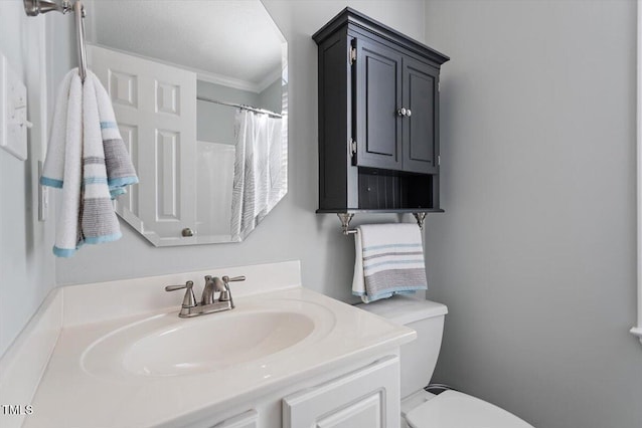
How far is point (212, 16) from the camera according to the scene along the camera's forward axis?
3.54 feet

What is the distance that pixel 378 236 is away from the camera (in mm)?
1350

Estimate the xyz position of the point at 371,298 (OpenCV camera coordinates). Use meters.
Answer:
(0.21, 0.34, 1.28)

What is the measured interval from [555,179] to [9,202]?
1.60m

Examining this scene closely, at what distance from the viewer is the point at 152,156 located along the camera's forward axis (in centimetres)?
97

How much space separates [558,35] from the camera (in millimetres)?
1234

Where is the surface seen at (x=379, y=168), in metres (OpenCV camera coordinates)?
(0.24, -0.18, 1.28)

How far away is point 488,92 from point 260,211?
45.7 inches

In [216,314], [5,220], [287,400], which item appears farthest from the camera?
[216,314]

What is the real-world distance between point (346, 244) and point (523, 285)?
0.77 meters

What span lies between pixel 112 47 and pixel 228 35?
0.37 metres

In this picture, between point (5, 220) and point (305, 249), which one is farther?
point (305, 249)

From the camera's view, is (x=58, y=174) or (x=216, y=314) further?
(x=216, y=314)

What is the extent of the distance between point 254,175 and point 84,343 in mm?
683

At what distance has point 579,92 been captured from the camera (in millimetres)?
1185

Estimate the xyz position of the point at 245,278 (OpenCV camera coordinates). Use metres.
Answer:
(-0.25, 0.22, 1.06)

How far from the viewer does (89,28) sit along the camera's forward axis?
89cm

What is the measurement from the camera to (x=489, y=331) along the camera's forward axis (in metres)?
1.46

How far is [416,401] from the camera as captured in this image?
1335mm

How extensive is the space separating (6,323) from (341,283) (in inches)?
43.8

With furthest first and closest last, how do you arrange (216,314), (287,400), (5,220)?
(216,314)
(287,400)
(5,220)

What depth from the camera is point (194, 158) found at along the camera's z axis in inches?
40.9

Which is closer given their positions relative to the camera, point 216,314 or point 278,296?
point 216,314
